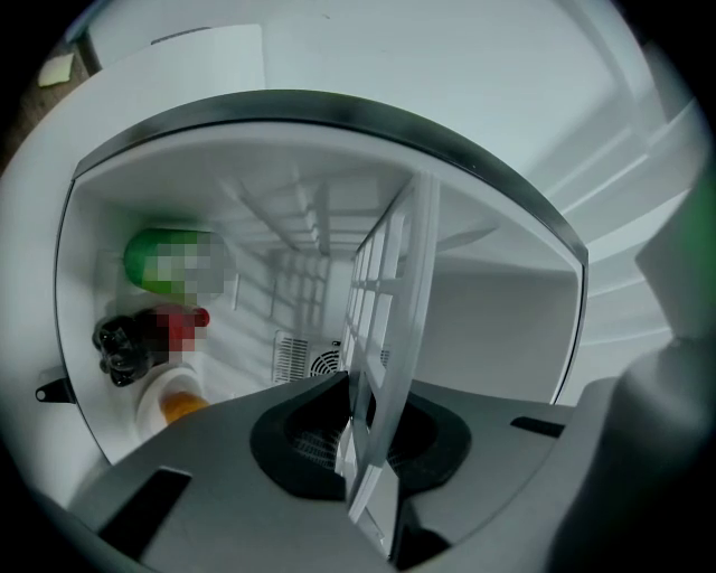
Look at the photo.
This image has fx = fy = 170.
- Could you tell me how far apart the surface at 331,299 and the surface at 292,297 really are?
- Roughly 6.0 centimeters
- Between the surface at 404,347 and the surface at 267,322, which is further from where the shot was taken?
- The surface at 267,322
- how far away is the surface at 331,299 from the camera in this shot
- Roughly 25.4 centimeters
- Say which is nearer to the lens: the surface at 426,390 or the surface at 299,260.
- The surface at 426,390
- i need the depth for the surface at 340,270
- Roughly 25.0 centimeters
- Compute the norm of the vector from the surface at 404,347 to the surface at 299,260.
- Roughly 22.0 centimeters
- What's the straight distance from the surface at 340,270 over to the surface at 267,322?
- Roughly 14.3 centimeters
